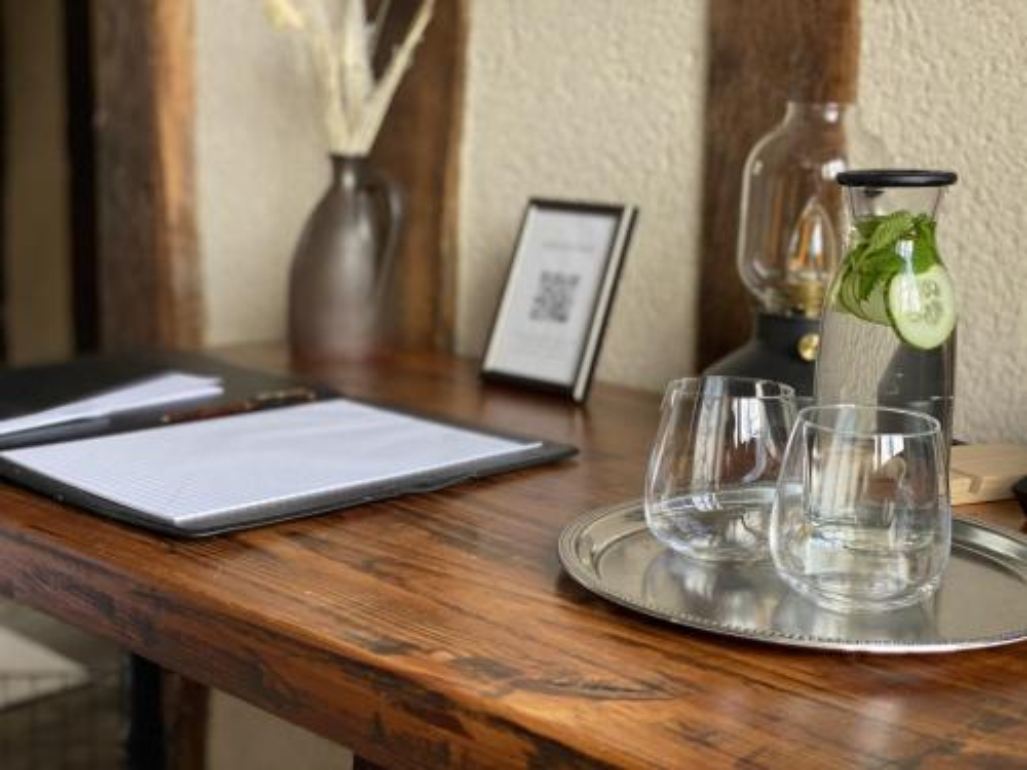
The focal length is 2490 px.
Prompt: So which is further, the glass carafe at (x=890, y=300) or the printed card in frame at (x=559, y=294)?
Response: The printed card in frame.

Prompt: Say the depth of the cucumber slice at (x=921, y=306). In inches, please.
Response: 65.1in.

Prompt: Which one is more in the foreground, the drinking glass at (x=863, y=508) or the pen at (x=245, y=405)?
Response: The drinking glass.

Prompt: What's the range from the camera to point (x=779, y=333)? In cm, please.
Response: 193.7cm.

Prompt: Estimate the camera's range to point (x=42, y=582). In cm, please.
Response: 169.7cm.

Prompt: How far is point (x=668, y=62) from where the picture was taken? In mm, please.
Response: 2163mm.

